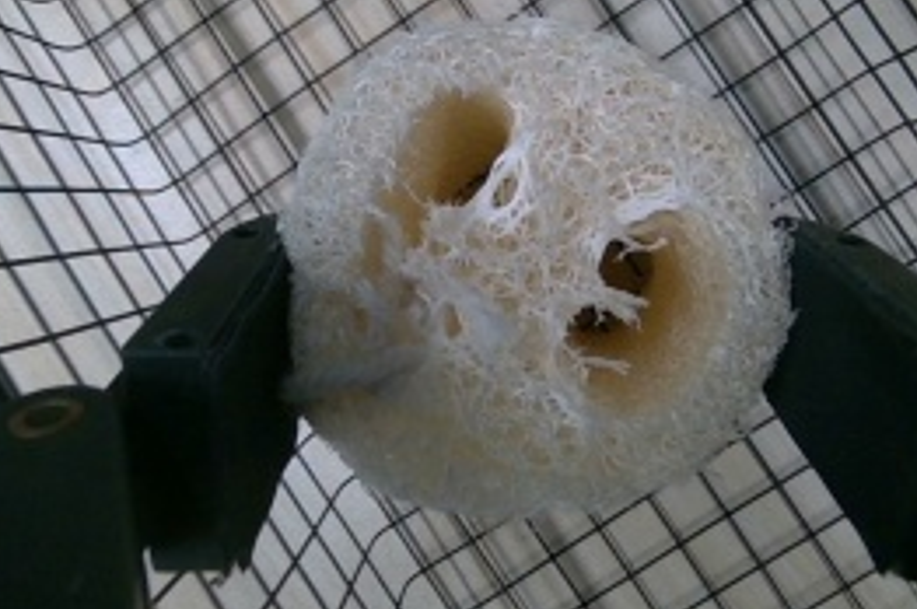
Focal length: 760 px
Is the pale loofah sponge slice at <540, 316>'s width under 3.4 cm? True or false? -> False.
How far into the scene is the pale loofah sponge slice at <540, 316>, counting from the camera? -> Seen from the camera, the pale loofah sponge slice at <540, 316> lies at a depth of 7.3 cm.
